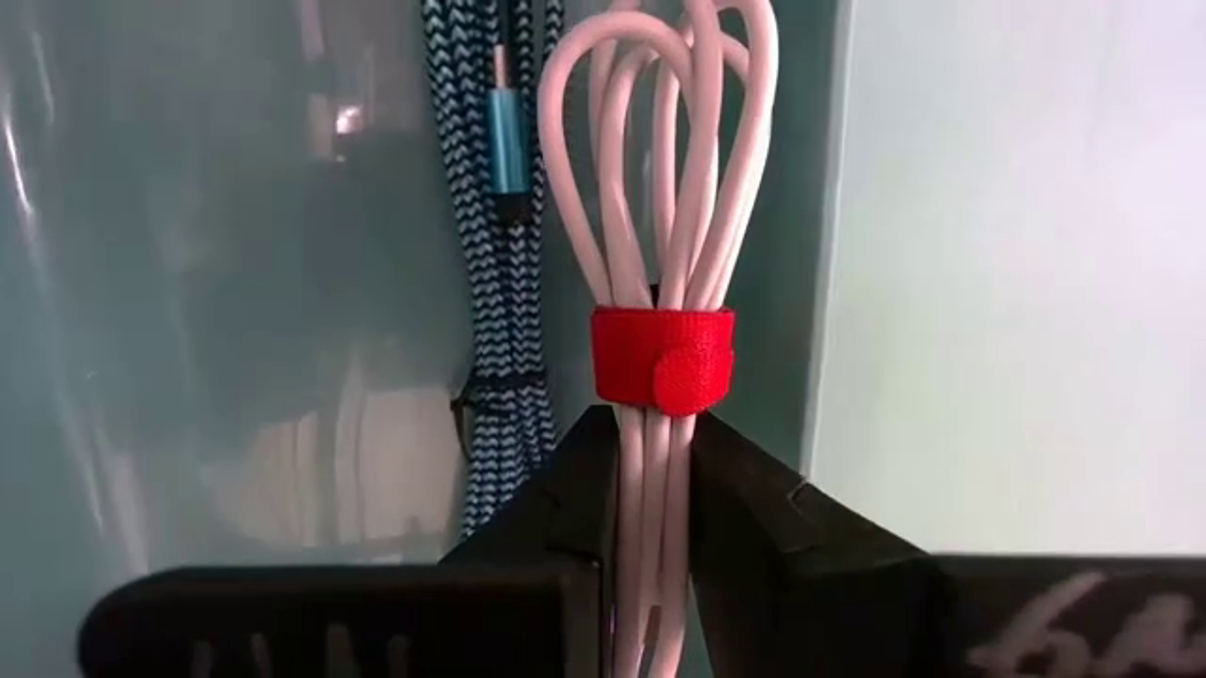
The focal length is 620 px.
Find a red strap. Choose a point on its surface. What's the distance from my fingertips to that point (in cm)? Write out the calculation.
Where the fingertips would meet: pixel (658, 441), depth ≈ 10.9 cm
Red strap: pixel (660, 355), depth ≈ 8.3 cm
Forward = object depth - fingertip depth = 8.3 - 10.9 = -2.6 cm
Right of the fingertips ≈ -0.2 cm
Down from the fingertips ≈ -1.6 cm
Total distance = √(forward² + right² + down²) = √((-2.6)² + (-0.2)² + (-1.6)²) = 3.1 cm
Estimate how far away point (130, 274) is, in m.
0.116
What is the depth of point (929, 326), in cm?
17.0
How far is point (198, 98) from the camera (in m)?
0.113
